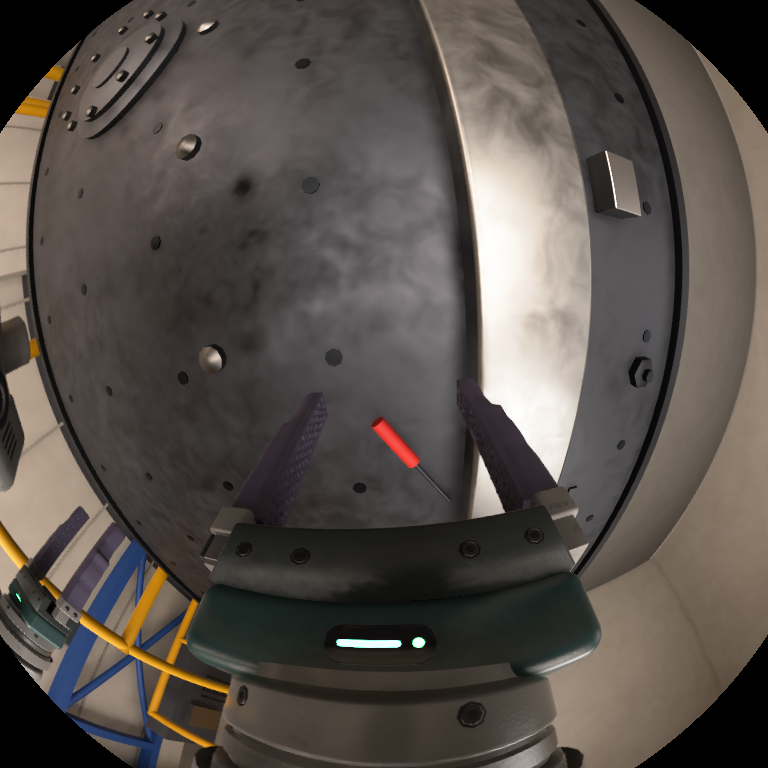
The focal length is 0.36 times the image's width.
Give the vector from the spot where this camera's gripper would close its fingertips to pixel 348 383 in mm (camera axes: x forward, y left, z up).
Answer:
(203, 52, 9)

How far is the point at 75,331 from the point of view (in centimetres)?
33.4

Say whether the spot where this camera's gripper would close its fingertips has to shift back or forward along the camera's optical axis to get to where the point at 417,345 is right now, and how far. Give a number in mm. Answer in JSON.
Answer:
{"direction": "forward", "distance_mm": 181}

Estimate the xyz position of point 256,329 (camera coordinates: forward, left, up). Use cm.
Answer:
(34.3, 17.3, 7.4)

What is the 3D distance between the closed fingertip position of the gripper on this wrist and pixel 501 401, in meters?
0.20

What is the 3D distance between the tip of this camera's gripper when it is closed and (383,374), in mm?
198

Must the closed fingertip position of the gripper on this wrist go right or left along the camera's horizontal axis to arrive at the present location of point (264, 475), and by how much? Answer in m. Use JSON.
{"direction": "left", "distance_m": 0.049}

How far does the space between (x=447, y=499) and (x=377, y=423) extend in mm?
193

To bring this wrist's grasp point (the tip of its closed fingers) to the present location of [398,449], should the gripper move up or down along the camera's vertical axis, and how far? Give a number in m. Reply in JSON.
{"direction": "down", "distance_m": 0.085}

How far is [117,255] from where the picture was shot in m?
0.29

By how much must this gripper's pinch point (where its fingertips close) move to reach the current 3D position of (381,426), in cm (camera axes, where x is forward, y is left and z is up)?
(20.4, 0.7, -4.9)

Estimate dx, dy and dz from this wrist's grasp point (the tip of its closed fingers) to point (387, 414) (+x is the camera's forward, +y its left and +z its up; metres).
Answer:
(0.220, -0.001, -0.034)

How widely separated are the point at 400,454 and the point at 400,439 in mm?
23

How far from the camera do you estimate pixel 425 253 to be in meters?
0.30

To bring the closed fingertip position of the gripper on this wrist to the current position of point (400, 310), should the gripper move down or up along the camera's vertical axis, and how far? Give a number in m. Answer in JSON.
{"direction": "up", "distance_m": 0.099}

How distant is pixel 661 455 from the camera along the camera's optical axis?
150.5 centimetres

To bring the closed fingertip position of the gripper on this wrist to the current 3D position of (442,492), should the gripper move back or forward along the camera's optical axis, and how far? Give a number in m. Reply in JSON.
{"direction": "forward", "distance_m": 0.260}

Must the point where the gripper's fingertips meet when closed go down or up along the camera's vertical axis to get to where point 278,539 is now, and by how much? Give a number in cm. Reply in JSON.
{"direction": "down", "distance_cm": 2.9}

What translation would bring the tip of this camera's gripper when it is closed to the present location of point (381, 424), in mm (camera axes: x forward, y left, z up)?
(204, 7, -46)

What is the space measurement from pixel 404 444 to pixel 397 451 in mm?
14
